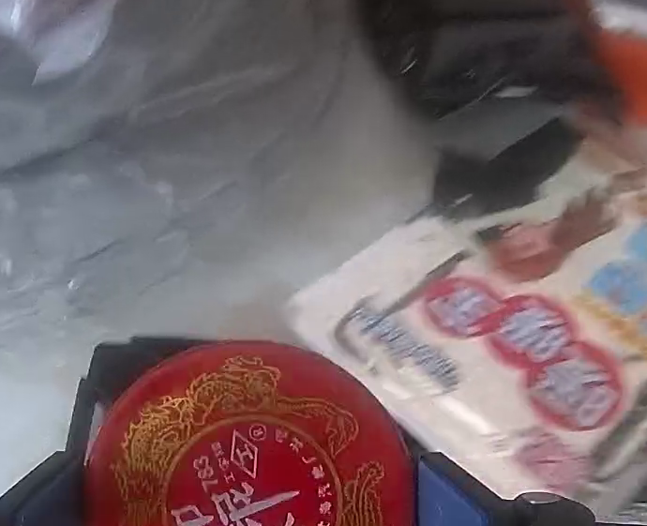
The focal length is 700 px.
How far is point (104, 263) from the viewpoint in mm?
234

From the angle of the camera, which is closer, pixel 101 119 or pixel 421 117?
pixel 101 119

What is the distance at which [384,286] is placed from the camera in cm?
23.5

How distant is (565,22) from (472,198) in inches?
3.70

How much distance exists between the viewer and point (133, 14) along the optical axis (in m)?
0.190

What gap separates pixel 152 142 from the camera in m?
0.244

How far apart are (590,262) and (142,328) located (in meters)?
0.161

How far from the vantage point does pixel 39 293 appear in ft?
0.735

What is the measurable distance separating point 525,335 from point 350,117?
120mm

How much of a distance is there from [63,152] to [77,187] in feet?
0.046

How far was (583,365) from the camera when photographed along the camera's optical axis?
0.217m

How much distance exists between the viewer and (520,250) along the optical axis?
9.80 inches

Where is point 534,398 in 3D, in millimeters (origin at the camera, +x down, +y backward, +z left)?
(41, -209, -67)

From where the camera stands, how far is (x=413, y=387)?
211mm

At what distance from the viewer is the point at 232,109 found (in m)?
0.260

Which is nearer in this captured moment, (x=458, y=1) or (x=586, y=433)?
(x=586, y=433)

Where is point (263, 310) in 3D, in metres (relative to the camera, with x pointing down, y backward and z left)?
(0.015, -0.227, 0.020)

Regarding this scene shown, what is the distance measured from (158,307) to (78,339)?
0.029 meters

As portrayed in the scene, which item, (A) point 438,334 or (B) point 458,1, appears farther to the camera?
(B) point 458,1

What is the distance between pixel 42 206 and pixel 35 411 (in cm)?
7.4

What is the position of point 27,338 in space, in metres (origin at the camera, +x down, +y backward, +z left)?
(0.024, -0.213, 0.096)
